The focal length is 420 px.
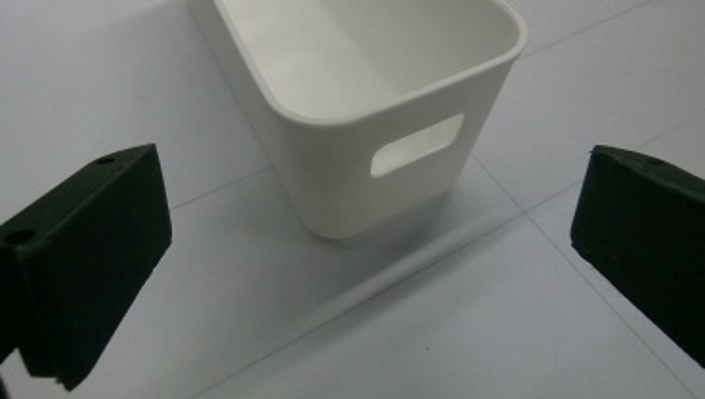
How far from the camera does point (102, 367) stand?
177 mm

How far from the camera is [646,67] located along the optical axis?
0.270m

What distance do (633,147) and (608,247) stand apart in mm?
191

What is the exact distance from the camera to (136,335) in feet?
0.603

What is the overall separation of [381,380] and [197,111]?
189 millimetres

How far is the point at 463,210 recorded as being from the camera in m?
0.216

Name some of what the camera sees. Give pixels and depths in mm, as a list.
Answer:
- bin [360,60]: 273 mm

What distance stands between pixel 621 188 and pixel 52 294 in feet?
0.314

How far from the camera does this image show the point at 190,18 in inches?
12.13

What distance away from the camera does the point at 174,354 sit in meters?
0.179

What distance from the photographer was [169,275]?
0.652 feet

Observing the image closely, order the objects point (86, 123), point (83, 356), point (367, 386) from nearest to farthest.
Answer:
point (83, 356)
point (367, 386)
point (86, 123)

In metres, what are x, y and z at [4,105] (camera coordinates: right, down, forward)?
(-0.226, -0.061, 0.262)

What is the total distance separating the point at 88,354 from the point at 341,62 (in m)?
0.241

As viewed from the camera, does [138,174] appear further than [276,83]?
No

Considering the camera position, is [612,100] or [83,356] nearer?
[83,356]

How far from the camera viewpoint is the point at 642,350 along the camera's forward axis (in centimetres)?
17.8

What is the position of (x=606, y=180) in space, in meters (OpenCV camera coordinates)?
(0.049, -0.004, 0.081)
